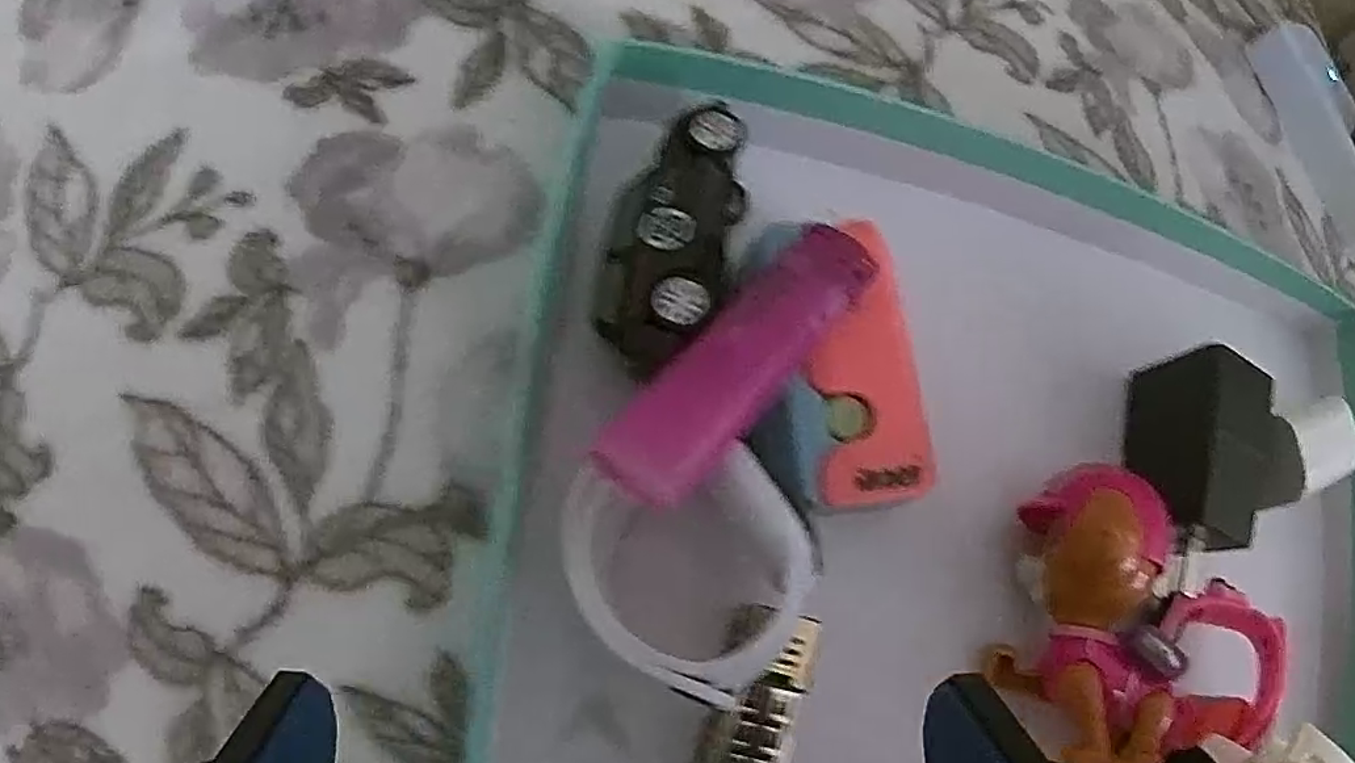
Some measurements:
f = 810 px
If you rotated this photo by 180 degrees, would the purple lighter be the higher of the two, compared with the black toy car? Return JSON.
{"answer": "yes"}
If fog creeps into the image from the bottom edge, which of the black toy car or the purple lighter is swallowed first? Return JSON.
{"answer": "the purple lighter"}
